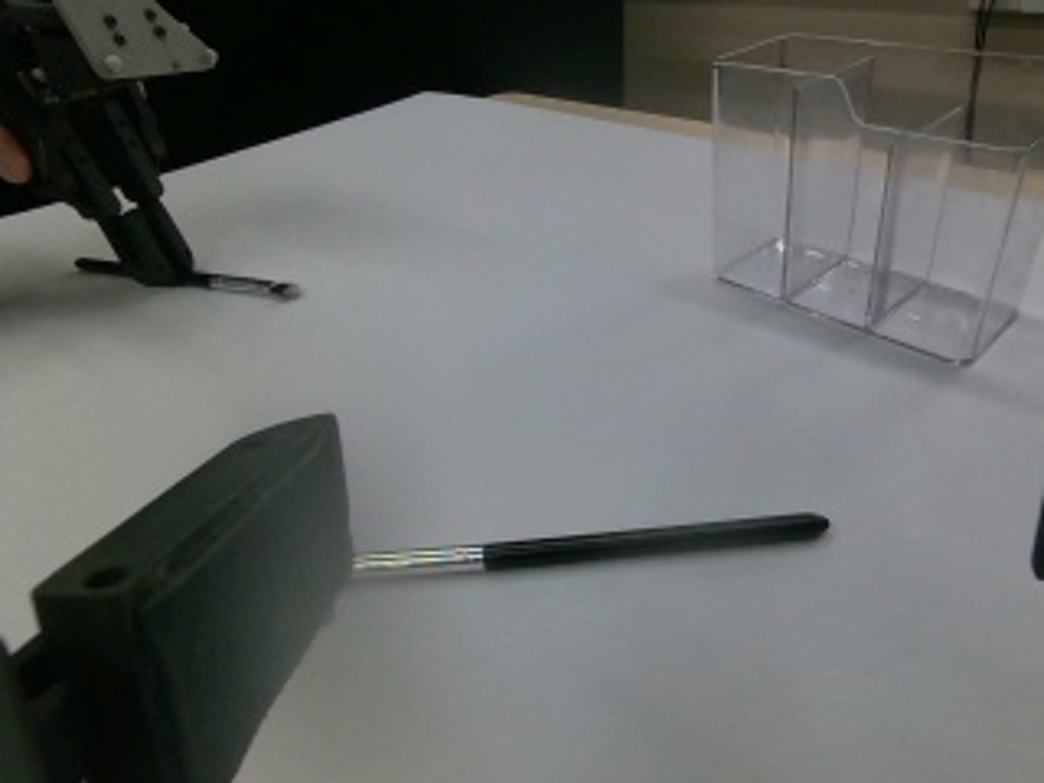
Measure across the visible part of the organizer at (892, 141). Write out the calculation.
Actual size ≈ 11.8 cm
Edges: (879, 334), (905, 48)
Apparent size = √((905 - 879)² + (334 - 48)²) = 287 px
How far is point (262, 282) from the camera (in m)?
0.36
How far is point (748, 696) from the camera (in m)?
0.17
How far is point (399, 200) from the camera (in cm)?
46.4
